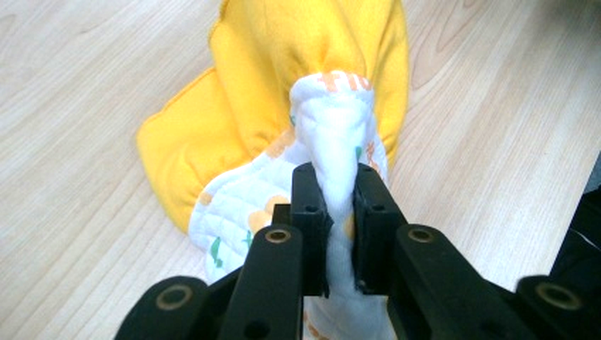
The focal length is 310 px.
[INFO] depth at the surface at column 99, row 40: 9 inches
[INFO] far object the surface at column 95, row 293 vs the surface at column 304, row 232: the surface at column 95, row 293
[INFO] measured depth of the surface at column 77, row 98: 8 inches
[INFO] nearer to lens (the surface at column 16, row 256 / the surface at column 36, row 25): the surface at column 16, row 256
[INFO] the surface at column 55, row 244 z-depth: 7 inches
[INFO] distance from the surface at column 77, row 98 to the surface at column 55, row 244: 4 inches
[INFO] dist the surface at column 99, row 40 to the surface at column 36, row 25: 2 inches
